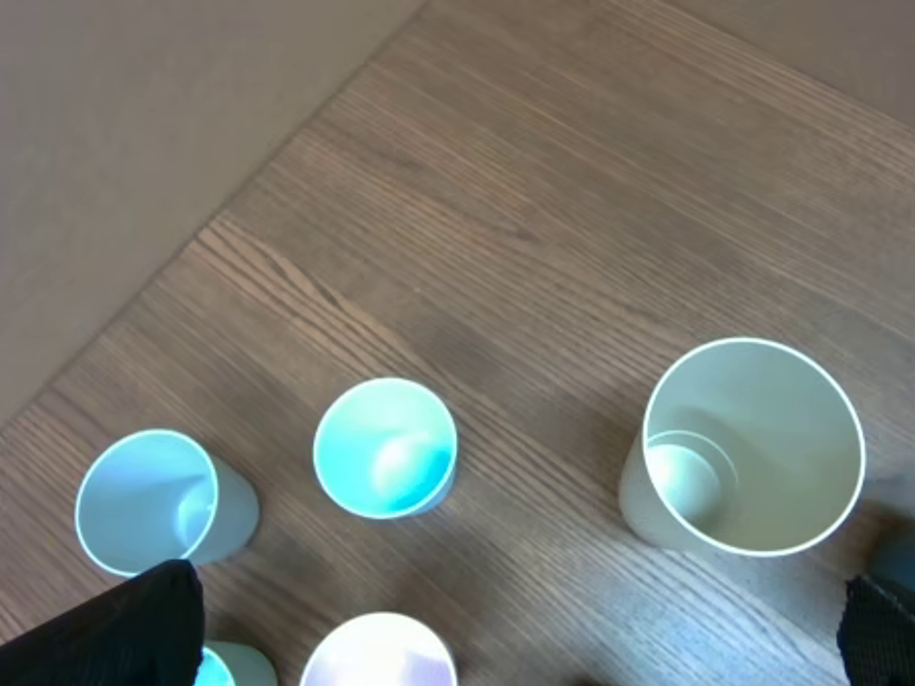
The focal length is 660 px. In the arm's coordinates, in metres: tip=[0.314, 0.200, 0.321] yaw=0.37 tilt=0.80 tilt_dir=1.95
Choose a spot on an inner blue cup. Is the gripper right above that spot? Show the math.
Inner blue cup: at (389, 433)
Spot straight below the gripper: (524, 597)
Gap right in the image ≈ -0.088 m
Gap up in the image ≈ 0.097 m
Image right, in the arm's axes = (cos(yaw), sin(yaw)) = (cos(0.37), sin(0.37)) = (0.932, 0.362)
Image up, in the arm's axes = (-sin(yaw), cos(yaw)) = (-0.362, 0.932)
Move = gap right × image right + gap up × image up = -0.088 × (0.932, 0.362) + 0.097 × (-0.362, 0.932) = (-0.117, 0.059) m
Goal = tip + move = (0.314, 0.200) + (-0.117, 0.059) = (0.197, 0.259) m
Length of the move = √((-0.117)² + 0.059²) = 0.131 m
Lined up (within 0.02 m)? 0.131 ≥ 0.02, so no
